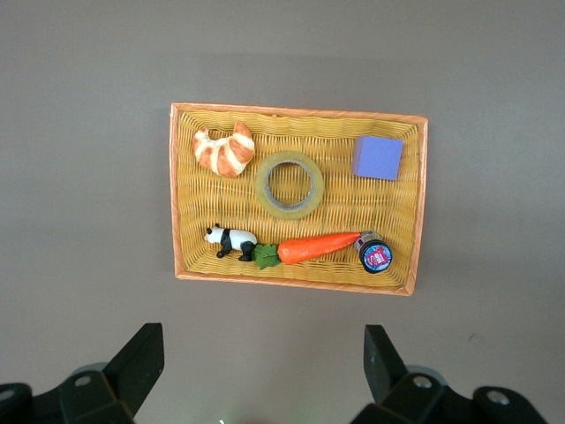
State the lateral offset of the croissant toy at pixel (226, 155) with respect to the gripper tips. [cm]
Left by 8.4 cm
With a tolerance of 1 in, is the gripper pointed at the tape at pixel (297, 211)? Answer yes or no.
No
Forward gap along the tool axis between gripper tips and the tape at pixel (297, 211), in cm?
About 41.6 cm
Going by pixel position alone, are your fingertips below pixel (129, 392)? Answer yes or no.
No
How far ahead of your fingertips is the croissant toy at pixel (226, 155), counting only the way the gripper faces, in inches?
About 15.5 in
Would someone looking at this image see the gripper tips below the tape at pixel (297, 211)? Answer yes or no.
Yes
